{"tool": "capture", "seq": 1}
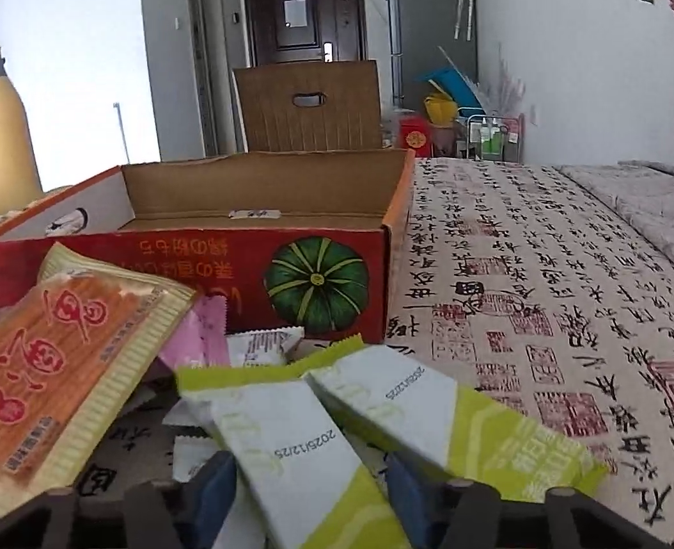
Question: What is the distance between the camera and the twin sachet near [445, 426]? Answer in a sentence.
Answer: The distance from the camera to the twin sachet near [445, 426] is 18.2 cm.

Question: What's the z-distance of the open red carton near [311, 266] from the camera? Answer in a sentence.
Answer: Seen from the camera, the open red carton near [311, 266] lies at a depth of 25.7 cm.

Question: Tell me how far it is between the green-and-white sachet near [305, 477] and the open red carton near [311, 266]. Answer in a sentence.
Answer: The 3D distance between the green-and-white sachet near [305, 477] and the open red carton near [311, 266] comes to 14.0 cm.

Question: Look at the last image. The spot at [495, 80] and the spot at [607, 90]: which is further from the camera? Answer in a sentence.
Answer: As for the spot at [495, 80] and the spot at [607, 90], the farther away is the spot at [495, 80].

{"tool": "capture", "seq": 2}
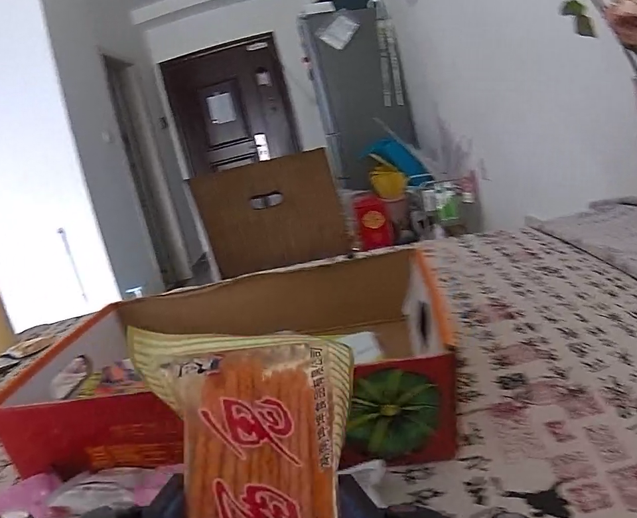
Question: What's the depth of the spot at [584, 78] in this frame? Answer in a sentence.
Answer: As far as I can tell, the spot at [584, 78] is 101.5 cm from the camera.

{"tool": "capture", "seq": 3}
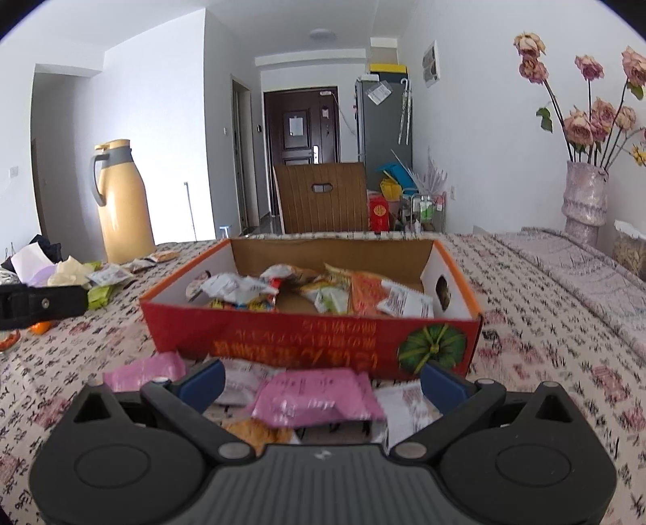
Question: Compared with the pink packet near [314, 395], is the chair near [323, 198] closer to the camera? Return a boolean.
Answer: false

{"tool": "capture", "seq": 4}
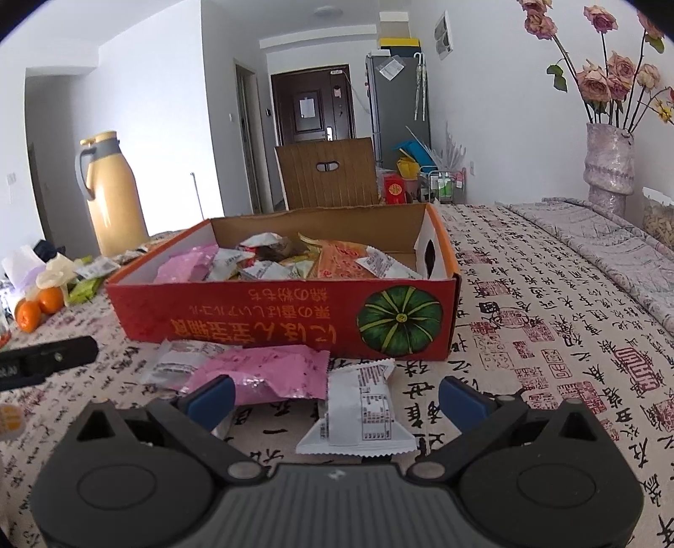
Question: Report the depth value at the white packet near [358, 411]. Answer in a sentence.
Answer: The estimated depth of the white packet near [358, 411] from the camera is 16.3 cm.

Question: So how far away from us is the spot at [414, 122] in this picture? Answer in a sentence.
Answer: The spot at [414, 122] appears at a camera distance of 260.4 cm.

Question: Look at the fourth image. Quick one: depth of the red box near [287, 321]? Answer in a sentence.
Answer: The photo places the red box near [287, 321] at a depth of 23.1 cm.

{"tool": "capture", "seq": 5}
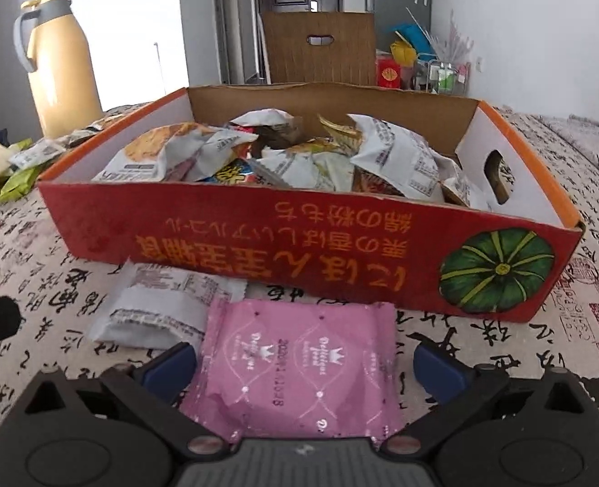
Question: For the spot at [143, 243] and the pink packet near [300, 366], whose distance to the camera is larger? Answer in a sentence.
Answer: Of the spot at [143, 243] and the pink packet near [300, 366], the one sitting further away is the spot at [143, 243].

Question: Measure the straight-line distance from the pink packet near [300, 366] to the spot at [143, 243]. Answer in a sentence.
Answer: From the pink packet near [300, 366] to the spot at [143, 243] it is 12.5 cm.

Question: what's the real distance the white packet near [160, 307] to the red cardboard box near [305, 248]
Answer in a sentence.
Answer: The distance of the white packet near [160, 307] from the red cardboard box near [305, 248] is about 7.8 cm.

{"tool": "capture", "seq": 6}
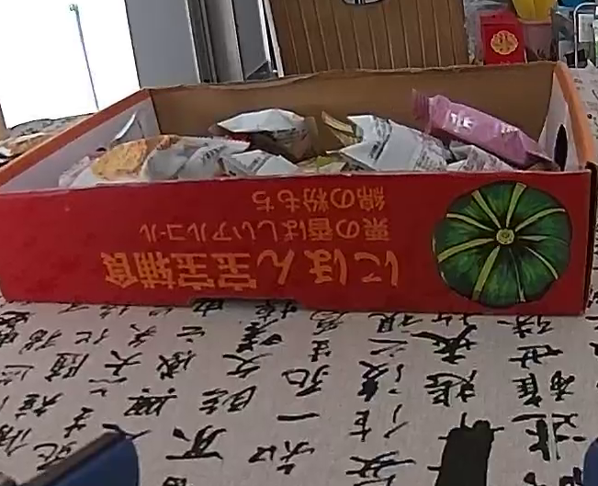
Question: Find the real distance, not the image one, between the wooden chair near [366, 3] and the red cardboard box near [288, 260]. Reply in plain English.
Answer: Straight-line distance, the wooden chair near [366, 3] to the red cardboard box near [288, 260]: 108.4 cm.

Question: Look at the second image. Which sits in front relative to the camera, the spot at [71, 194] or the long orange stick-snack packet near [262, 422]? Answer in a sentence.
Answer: Of the spot at [71, 194] and the long orange stick-snack packet near [262, 422], nearest the camera position is the long orange stick-snack packet near [262, 422].

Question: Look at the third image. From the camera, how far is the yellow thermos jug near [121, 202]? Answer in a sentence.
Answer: Relative to the camera, the yellow thermos jug near [121, 202] sits at a depth of 57.5 cm.

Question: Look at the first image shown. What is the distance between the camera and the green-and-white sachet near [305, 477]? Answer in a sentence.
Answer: The distance from the camera to the green-and-white sachet near [305, 477] is 13.2 cm.

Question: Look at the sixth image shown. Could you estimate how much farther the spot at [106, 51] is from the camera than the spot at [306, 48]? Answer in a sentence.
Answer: The additional distance from the camera to the spot at [106, 51], beyond the spot at [306, 48], is 158.5 cm.

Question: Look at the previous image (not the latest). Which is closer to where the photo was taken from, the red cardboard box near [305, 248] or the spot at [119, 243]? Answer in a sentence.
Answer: Comparing the red cardboard box near [305, 248] and the spot at [119, 243], the smaller distance from the camera belongs to the red cardboard box near [305, 248].

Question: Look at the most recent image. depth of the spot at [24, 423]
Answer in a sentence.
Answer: From the lens, the spot at [24, 423] is about 27.6 cm away.

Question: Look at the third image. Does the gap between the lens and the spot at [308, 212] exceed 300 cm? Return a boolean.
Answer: false

